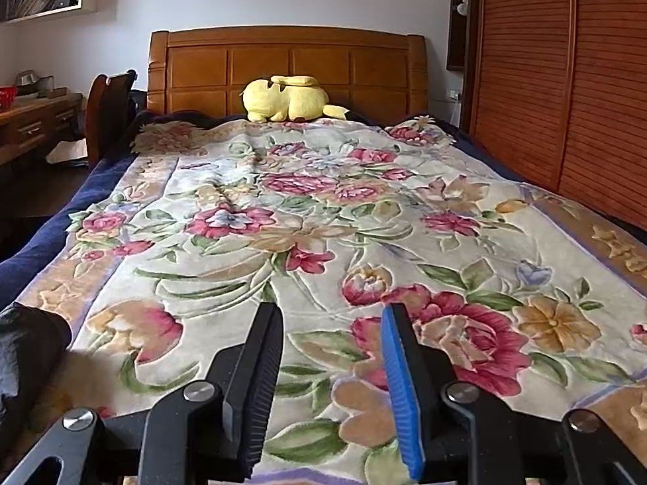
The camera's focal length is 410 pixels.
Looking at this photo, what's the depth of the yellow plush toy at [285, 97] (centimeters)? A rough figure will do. about 174 centimeters
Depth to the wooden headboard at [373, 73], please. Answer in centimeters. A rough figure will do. about 200 centimeters
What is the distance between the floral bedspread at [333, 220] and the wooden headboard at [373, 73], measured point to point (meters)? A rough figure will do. about 1.30 meters
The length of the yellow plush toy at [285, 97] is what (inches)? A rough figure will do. about 15 inches
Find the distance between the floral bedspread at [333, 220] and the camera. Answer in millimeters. about 951 millimeters
